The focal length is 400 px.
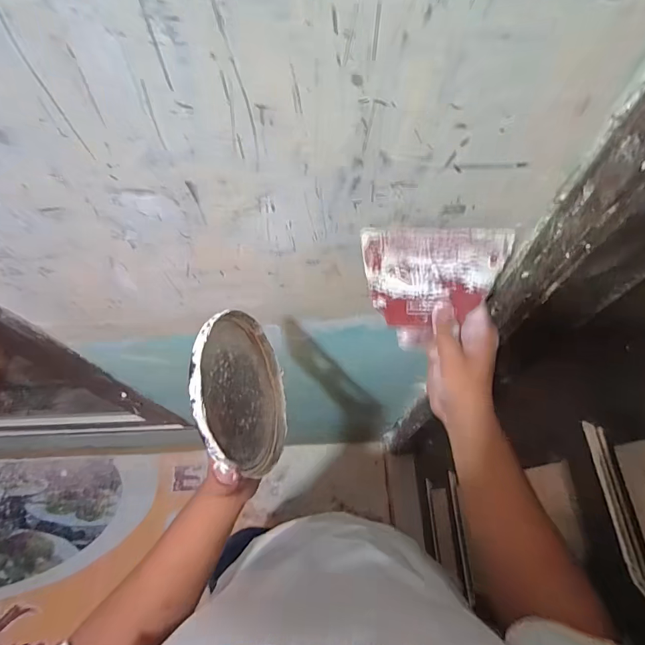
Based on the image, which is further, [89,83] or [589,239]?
[589,239]

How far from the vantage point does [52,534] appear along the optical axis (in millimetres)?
1318

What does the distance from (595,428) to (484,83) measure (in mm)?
384

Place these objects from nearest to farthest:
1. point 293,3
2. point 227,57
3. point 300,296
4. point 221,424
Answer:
1. point 293,3
2. point 227,57
3. point 221,424
4. point 300,296

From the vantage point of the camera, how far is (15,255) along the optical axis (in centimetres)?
37.1

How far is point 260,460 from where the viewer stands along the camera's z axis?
374 mm

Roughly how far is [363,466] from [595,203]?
1.274 m

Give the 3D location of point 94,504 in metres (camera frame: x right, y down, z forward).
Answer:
(-0.789, 0.631, 1.370)

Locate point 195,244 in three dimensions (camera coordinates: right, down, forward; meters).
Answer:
(-0.119, -0.073, 0.371)

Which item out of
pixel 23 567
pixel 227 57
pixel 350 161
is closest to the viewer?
pixel 227 57

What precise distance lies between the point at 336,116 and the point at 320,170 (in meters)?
0.047

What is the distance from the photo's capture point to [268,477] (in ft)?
4.481

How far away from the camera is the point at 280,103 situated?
246mm

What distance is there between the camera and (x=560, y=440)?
496mm

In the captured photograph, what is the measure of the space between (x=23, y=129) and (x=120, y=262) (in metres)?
0.149

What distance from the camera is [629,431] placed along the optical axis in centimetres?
39.3

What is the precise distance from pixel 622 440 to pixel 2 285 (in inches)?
26.20

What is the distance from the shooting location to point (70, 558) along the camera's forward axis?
1.305 m

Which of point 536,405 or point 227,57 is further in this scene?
point 536,405

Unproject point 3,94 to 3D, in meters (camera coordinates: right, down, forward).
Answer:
(-0.191, -0.137, 0.237)

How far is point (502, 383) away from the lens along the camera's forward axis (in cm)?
59.8

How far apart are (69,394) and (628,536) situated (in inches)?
65.62

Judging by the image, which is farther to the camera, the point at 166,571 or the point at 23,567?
the point at 23,567
